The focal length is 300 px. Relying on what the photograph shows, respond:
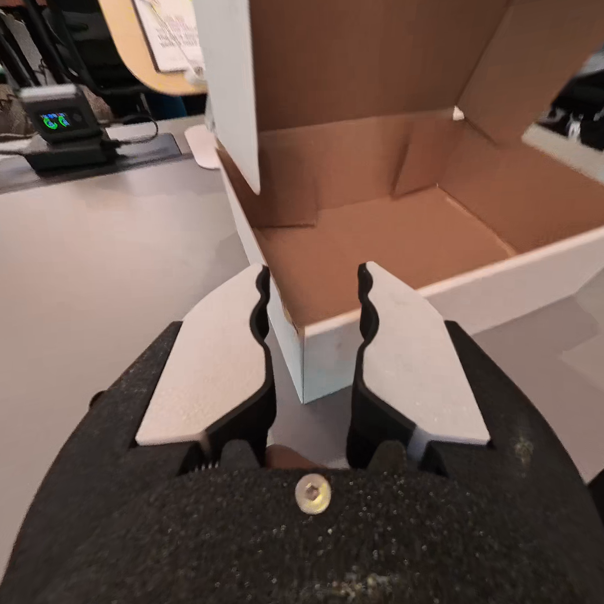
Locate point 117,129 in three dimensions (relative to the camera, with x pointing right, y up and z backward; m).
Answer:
(-0.338, 0.321, -0.549)

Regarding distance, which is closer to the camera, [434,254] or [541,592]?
[541,592]

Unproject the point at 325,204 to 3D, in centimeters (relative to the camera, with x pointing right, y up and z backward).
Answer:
(3.3, 13.3, -38.8)

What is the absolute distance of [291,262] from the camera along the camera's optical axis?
333 mm

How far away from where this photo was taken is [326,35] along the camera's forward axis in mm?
243

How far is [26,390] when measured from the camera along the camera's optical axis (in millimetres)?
252

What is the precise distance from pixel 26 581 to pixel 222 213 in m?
0.386

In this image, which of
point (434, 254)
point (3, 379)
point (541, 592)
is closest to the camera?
point (541, 592)

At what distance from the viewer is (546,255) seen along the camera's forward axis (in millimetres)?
190

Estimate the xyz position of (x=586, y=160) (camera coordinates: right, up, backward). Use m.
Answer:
(0.505, 0.252, -0.481)

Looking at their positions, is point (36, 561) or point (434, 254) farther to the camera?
point (434, 254)

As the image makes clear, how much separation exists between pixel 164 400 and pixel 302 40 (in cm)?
30.4

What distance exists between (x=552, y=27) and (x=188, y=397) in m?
0.406

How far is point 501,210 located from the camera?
0.343m

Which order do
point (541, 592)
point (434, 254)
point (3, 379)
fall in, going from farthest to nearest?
point (434, 254) → point (3, 379) → point (541, 592)

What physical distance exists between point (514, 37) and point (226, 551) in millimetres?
434

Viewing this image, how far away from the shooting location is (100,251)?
1.146 feet

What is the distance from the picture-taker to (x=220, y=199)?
41.2cm

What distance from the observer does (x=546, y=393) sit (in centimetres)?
23.8

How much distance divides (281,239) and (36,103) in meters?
0.400

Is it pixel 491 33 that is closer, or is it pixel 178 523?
pixel 178 523

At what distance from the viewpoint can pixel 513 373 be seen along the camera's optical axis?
9.84 inches

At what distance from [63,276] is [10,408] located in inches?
5.52
